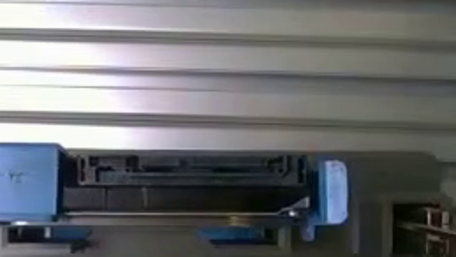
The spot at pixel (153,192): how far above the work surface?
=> 15.6 centimeters
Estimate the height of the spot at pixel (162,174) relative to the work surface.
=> 15.6 centimeters
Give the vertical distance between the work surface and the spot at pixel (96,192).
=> 15.6 centimeters
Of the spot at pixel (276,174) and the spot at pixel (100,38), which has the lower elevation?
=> the spot at pixel (100,38)
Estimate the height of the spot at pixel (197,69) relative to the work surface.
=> 0.0 centimeters
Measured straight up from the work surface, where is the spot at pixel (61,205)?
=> 15.8 centimeters
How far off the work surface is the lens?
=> 33.9 centimeters
